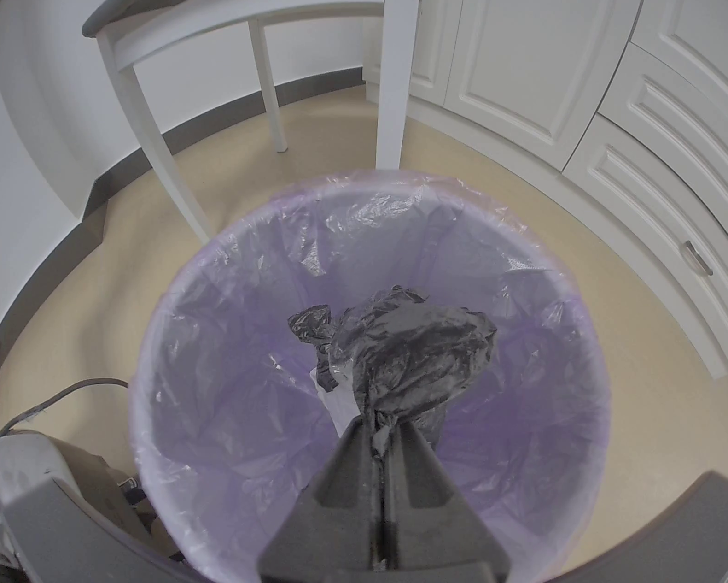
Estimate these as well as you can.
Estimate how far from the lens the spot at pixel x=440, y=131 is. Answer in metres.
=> 0.682 metres
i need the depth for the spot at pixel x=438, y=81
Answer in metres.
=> 0.551 metres
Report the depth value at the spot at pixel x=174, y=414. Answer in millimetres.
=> 88 millimetres
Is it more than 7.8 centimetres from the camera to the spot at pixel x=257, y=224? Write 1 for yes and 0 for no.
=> 1
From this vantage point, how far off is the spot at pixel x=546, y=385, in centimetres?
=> 10.7 centimetres
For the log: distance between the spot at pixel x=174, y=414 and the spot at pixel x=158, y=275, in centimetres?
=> 47.4 centimetres
